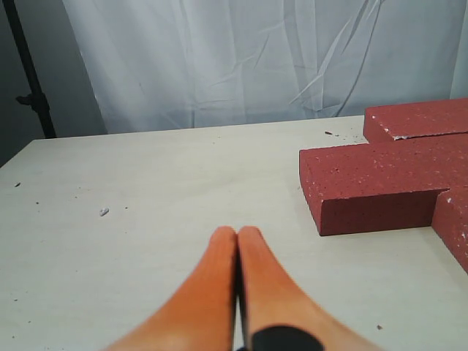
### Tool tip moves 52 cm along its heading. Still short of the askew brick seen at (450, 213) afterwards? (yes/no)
No.

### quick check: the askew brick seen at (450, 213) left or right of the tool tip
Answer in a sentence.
Horizontally, the askew brick seen at (450, 213) is offset from the gripper to the right.

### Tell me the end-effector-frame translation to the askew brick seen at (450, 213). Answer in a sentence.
Measured from the fingertips in the end effector's frame, the askew brick seen at (450, 213) lies 21.3 cm to the right, 10.5 cm down and 21.6 cm forward.

